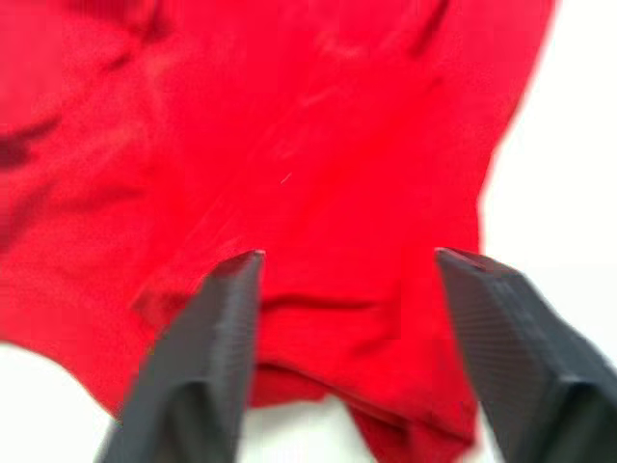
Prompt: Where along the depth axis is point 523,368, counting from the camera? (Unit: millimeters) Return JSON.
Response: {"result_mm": 64}

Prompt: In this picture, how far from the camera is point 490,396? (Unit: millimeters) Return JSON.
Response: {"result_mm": 74}

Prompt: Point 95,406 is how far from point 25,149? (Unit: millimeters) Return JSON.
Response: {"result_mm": 103}

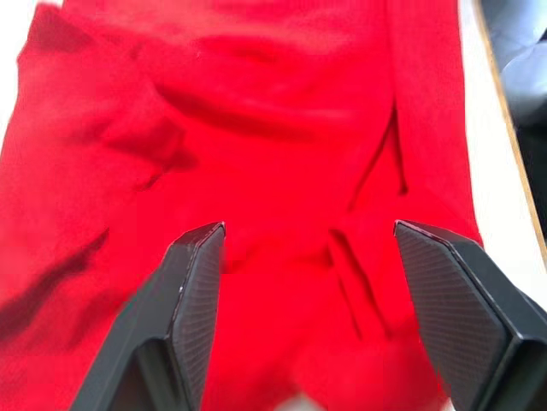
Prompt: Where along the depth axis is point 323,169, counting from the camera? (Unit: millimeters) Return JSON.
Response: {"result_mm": 160}

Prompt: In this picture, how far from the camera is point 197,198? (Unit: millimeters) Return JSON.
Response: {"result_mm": 154}

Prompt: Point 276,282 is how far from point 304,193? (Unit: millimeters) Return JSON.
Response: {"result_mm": 43}

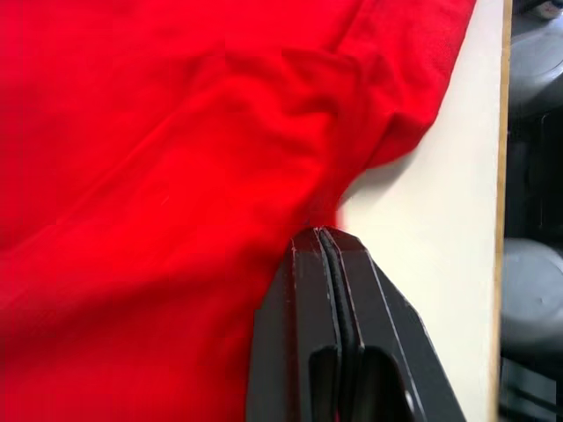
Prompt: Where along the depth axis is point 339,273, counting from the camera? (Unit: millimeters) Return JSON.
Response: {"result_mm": 69}

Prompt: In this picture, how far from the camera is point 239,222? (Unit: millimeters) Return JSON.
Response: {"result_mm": 90}

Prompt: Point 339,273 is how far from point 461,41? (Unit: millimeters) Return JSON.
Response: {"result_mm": 152}

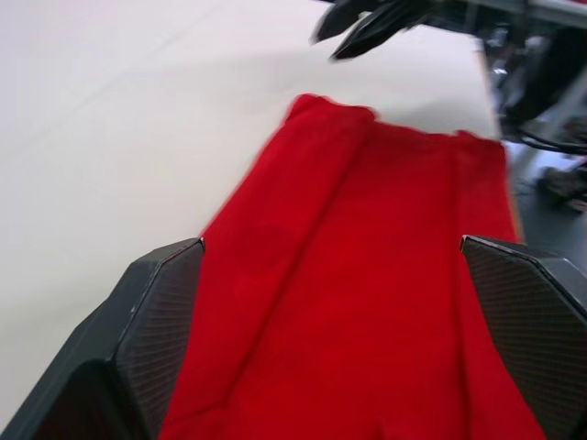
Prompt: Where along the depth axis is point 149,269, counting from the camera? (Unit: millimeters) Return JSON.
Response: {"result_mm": 70}

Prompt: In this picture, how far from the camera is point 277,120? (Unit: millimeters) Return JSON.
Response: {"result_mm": 329}

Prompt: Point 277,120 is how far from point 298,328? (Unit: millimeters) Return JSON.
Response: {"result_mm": 205}

